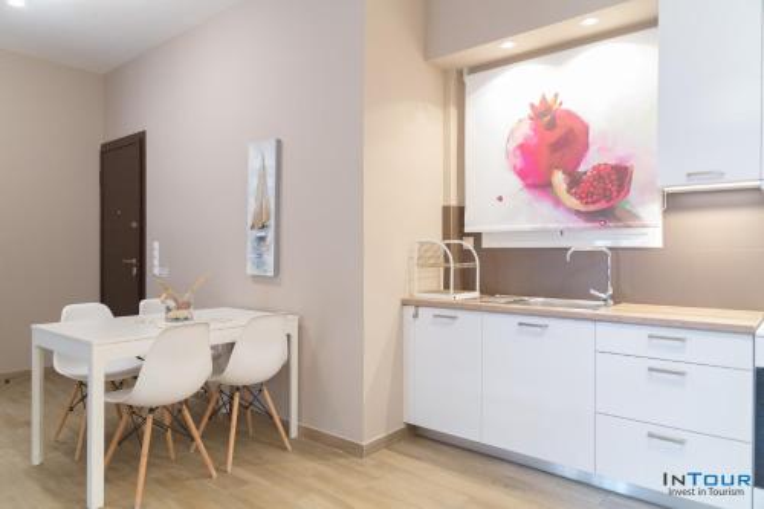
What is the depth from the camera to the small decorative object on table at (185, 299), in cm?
298.8
